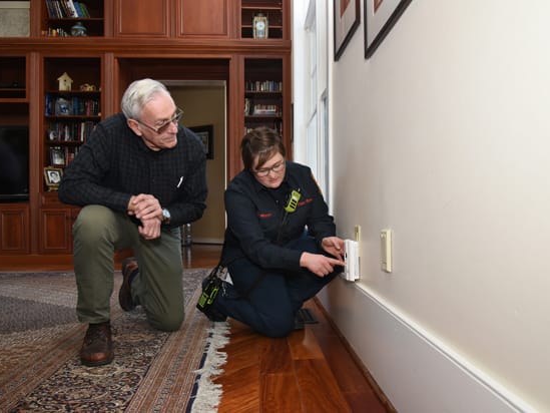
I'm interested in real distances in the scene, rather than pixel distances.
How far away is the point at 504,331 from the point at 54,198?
4664mm

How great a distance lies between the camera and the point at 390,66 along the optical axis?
1.14 meters

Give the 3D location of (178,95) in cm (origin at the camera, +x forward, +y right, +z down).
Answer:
(701, -147, -169)

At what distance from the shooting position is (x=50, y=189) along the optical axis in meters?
4.66

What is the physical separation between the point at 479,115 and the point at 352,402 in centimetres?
77

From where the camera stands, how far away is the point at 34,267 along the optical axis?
441 cm

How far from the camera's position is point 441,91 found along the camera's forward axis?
848 mm

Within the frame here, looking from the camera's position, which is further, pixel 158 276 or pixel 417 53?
pixel 158 276

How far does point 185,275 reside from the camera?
343 cm

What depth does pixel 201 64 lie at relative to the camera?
506 cm

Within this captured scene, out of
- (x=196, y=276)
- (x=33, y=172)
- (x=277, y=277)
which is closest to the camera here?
(x=277, y=277)

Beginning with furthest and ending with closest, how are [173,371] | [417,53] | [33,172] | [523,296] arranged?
1. [33,172]
2. [173,371]
3. [417,53]
4. [523,296]

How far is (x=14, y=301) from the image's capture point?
2542 mm

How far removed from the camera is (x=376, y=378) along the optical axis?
122 cm

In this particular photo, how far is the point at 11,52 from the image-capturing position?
4.63 m

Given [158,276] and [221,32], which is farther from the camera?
[221,32]

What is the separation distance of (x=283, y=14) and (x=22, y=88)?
9.05 feet

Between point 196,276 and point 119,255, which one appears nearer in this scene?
point 196,276

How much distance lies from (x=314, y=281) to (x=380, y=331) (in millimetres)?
583

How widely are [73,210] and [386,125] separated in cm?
408

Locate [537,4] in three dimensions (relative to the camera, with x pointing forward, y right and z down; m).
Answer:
(0.55, 0.32, -0.24)

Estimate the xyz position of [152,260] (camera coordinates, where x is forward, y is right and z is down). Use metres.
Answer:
(1.77, -0.47, 0.21)

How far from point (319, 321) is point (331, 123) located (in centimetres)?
85
